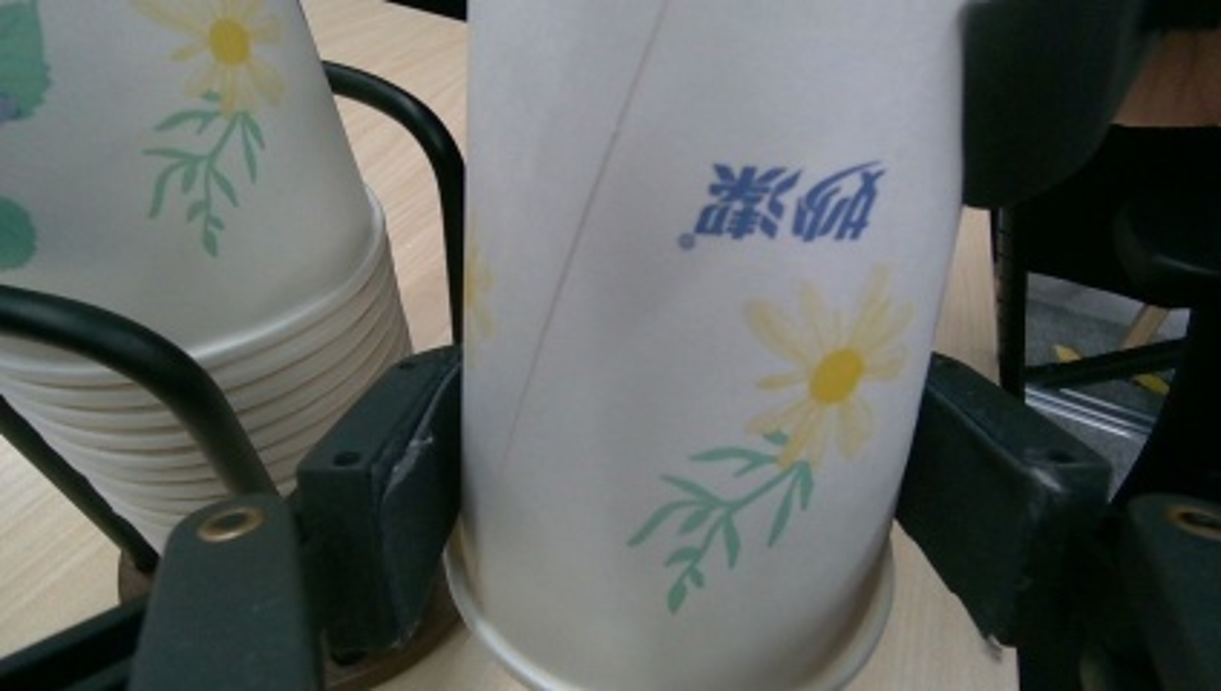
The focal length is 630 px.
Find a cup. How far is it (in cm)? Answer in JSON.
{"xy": [689, 358], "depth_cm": 5.5}
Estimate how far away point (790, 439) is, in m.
0.058
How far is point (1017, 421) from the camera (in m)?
0.066
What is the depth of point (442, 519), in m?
0.074
